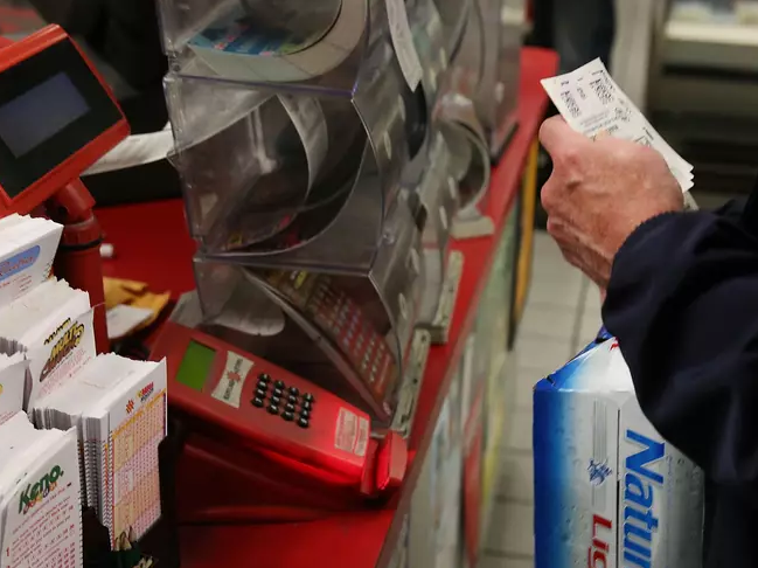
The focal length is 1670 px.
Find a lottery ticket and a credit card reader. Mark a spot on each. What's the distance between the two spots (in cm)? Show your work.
Lottery ticket: pixel (610, 113), depth ≈ 119.2 cm
Credit card reader: pixel (270, 433), depth ≈ 119.2 cm
Gap across the image ≈ 33.3 cm
Depth gap = 119.2 − 119.2 = 0.0 cm
Straight-line distance = √(gap across the image² + depth gap²) = √(33.3² + 0.0²) = 33.3 cm
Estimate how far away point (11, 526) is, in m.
0.95
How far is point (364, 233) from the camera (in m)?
1.25
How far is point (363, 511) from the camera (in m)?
1.21
